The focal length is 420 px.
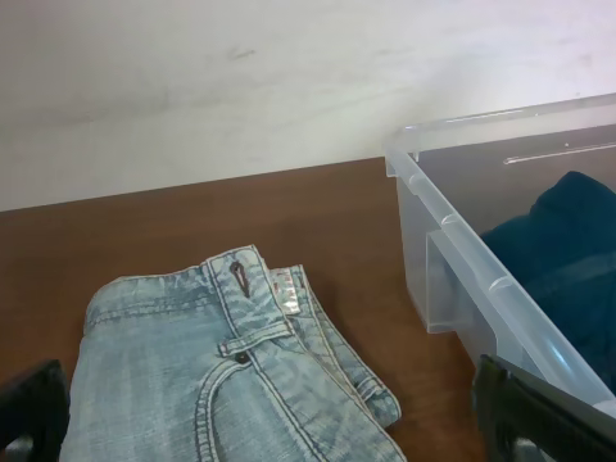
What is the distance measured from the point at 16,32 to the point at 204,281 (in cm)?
45.5

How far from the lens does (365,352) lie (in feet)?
1.032

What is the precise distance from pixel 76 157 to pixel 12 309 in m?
0.263

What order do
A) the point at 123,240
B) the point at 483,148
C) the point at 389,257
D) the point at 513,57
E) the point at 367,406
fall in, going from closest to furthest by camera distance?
the point at 367,406 → the point at 483,148 → the point at 389,257 → the point at 123,240 → the point at 513,57

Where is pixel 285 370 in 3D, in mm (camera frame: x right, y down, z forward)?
(-15, 89, 264)

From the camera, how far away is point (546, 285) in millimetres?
264

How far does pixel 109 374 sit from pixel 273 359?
0.357 ft

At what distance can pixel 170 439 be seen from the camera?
0.762 ft

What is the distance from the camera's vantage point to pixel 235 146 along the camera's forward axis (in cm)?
59.7

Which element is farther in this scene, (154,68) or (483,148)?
(154,68)

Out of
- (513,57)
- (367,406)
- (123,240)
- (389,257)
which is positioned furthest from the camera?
(513,57)

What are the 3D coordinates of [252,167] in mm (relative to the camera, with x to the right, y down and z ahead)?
(-84, -94, 615)

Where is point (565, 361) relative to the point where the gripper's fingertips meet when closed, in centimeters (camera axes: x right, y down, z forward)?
(9.2, 0.8, 4.7)

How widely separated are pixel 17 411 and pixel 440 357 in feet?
0.919

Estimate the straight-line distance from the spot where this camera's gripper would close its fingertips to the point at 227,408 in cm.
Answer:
17.1

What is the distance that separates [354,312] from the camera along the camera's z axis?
1.154ft

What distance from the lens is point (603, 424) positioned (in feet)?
0.217

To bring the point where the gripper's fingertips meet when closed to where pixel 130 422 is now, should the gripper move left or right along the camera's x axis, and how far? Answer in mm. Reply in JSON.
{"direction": "left", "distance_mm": 97}

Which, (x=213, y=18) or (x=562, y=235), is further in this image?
(x=213, y=18)

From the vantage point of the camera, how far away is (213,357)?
271mm

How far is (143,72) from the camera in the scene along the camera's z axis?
53.5 cm

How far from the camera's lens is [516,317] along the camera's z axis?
0.163 metres

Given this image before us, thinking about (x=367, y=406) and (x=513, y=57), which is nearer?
(x=367, y=406)

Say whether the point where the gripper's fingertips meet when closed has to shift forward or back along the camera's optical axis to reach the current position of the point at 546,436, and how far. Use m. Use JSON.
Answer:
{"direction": "back", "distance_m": 0.021}

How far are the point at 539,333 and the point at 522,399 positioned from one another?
0.277 ft

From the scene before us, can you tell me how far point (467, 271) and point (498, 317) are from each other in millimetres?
30

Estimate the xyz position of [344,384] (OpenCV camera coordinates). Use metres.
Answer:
(0.022, 0.095, 0.259)
